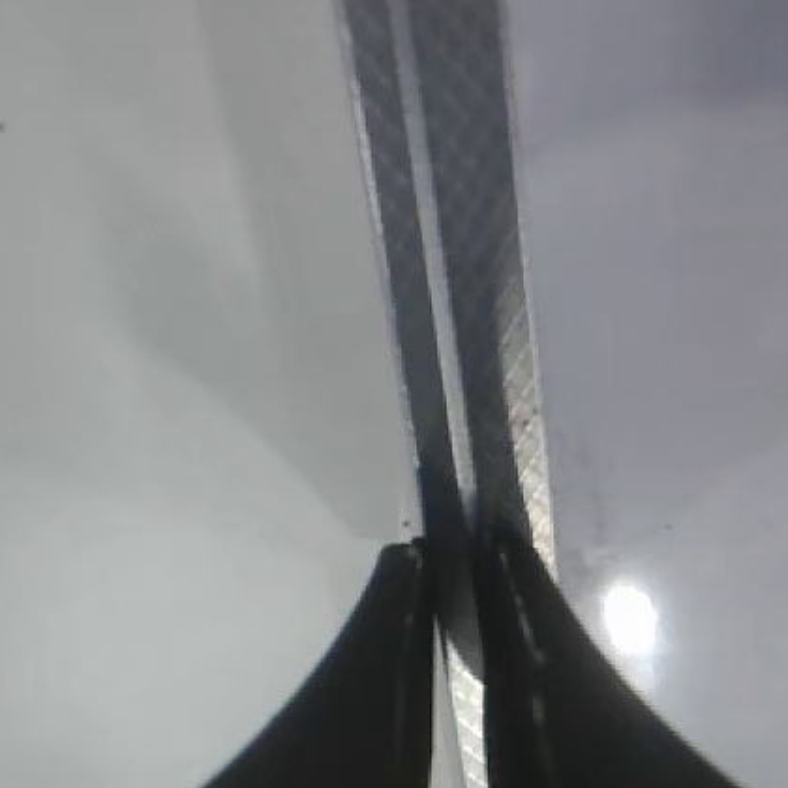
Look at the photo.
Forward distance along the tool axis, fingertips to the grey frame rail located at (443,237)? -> 27 mm.
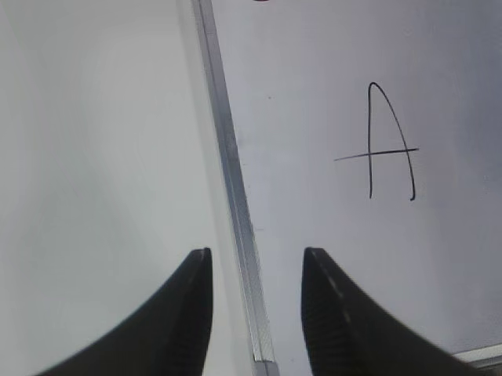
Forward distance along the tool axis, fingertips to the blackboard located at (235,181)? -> 254 mm.
